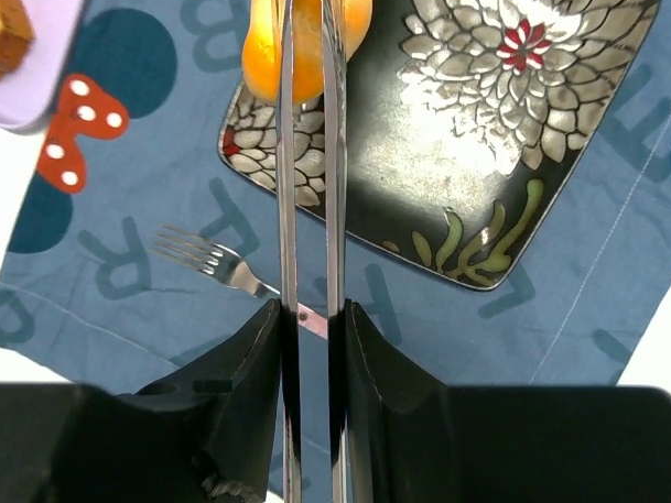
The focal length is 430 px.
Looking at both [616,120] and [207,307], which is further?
[207,307]

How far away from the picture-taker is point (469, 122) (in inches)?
10.16

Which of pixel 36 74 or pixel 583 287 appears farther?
pixel 36 74

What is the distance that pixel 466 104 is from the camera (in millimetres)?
258

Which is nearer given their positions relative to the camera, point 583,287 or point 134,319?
point 583,287

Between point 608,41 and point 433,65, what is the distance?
93 millimetres

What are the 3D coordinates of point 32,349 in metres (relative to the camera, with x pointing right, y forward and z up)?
(-0.232, 0.323, -0.075)

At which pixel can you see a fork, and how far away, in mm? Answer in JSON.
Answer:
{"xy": [207, 263], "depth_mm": 296}

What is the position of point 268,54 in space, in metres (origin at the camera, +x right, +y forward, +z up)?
(-0.026, 0.166, 0.076)

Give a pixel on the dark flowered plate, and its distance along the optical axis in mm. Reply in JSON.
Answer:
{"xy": [476, 135], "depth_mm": 258}

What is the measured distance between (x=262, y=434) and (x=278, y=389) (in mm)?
26

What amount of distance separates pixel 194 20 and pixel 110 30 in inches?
2.34

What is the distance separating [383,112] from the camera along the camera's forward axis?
26.5 centimetres

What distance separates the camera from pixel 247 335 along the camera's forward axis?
0.11m

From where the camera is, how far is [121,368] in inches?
12.35

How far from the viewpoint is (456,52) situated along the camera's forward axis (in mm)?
256

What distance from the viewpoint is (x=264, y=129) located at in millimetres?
269

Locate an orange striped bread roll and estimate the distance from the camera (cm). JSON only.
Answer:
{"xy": [307, 37], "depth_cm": 16.3}

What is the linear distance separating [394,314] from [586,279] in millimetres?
118

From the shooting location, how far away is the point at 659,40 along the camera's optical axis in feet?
0.80
